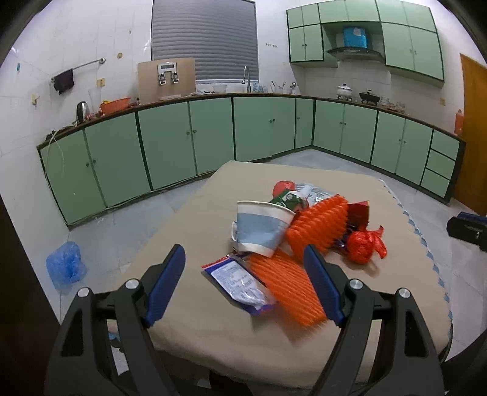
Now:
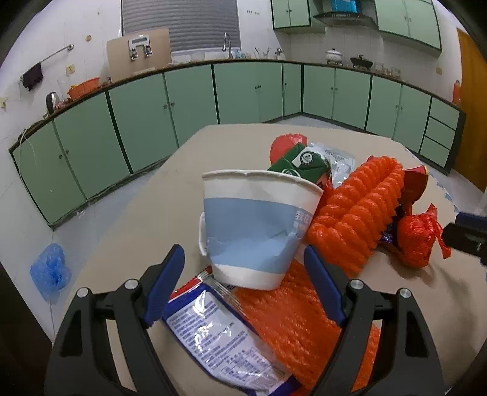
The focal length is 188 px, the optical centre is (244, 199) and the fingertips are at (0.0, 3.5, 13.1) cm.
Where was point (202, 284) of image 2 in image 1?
[230, 258]
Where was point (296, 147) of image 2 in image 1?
[286, 190]
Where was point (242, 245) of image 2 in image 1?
[254, 234]
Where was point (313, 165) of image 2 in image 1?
[292, 200]
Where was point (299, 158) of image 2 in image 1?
[285, 196]
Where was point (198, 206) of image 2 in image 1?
[228, 219]
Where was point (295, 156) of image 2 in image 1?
[284, 195]
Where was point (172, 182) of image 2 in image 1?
[206, 205]
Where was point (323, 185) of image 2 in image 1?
[298, 210]
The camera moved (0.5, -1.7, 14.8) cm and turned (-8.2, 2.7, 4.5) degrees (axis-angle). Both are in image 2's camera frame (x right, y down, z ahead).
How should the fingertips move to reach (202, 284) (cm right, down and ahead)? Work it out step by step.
In image 1: (230, 258)
Lens distortion: too large to triangulate
Depth: about 13.6 cm
Right of the camera: about -3.3 cm
Down from the camera: about 6.7 cm
Offset = (right, down, depth) - fingertips = (-3.3, 6.7, 13.6) - (0.0, 3.5, 13.1) = (-3.3, 3.2, 0.5) cm
Between the fingers? no
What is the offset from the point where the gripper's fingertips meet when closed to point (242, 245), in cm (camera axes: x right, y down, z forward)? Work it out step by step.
In image 1: (254, 234)
Lens distortion: small
Without the rotation = (254, 234) rotated by (8.2, -2.7, -4.5) degrees = (247, 206)
Shift in y = 206 - 245 = -39 px
Pixels from centre = 206 - 199 = 7 px
Depth = (focal length * move down - pixels from centre * move ahead) / shift = (188 * (-1.7) - 7 * 14.8) / (-39) = (-319.6 - 103.6) / (-39) = -423.2 / (-39) = 10.9 cm
Right of the camera = (x - centre x) * depth / focal length = (242 - 244) * 10.9 / 188 = -0.1 cm
Down from the camera = (y - centre y) * depth / focal length = (245 - 199) * 10.9 / 188 = 2.7 cm
Offset = (right, down, depth) - fingertips = (-0.1, 2.7, 10.9) - (0.0, 3.5, 13.1) = (-0.1, -0.8, -2.2) cm
Between the fingers? maybe
